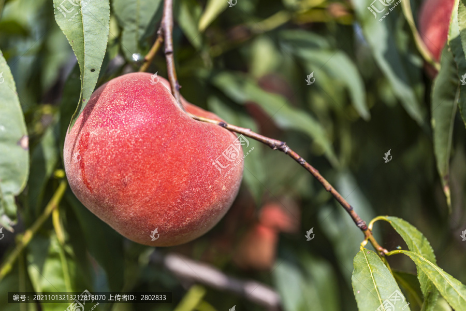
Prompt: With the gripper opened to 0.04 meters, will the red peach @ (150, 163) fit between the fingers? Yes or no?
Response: No.

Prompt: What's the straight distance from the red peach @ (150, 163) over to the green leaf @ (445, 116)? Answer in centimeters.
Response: 15.2 centimeters.

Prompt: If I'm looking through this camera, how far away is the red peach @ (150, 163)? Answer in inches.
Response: 8.5 inches.

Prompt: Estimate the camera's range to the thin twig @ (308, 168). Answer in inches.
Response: 9.0 inches.

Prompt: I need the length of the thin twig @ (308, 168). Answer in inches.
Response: 4.1 inches.

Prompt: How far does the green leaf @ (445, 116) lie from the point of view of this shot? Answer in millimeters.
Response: 269 millimeters.

